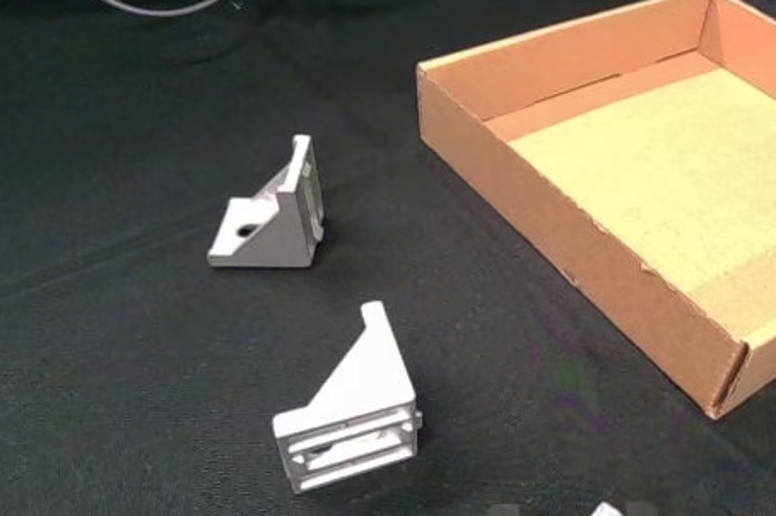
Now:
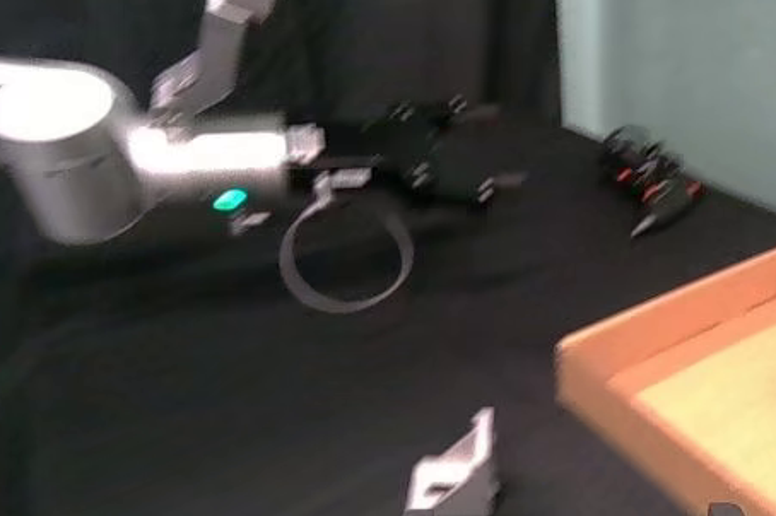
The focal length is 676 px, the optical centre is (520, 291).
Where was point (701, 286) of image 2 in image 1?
[603, 18]
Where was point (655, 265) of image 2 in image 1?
[561, 7]
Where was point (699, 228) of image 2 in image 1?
out of view
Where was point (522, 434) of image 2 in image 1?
[365, 179]
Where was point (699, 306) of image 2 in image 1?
[599, 45]
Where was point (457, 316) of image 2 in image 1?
[309, 47]
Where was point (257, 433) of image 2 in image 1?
[30, 165]
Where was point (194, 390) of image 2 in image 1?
out of view
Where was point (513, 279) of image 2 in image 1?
[387, 10]
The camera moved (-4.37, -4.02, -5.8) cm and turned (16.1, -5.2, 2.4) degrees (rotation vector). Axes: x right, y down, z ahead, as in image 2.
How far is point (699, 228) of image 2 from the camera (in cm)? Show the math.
Same point in image 1: out of view, so can't triangulate
Depth ~ 59.3 cm
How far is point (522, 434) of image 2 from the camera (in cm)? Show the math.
Same point in image 1: (365, 179)
Lens distortion: small
Corrected for the turn = (365, 179) rotated by (-16.1, 5.2, -2.4) degrees = (429, 376)
Disparity in x = 429 - 522 = -93 px
Pixels from centre = 429 - 520 = -91 px
Depth = (focal length * move right - pixels from centre * move ahead) / disparity = (676 * (-4.37) - (-91) * (-5.8)) / (-93) = (-2954.12 - 527.8) / (-93) = -3481.92 / (-93) = 37.4 cm
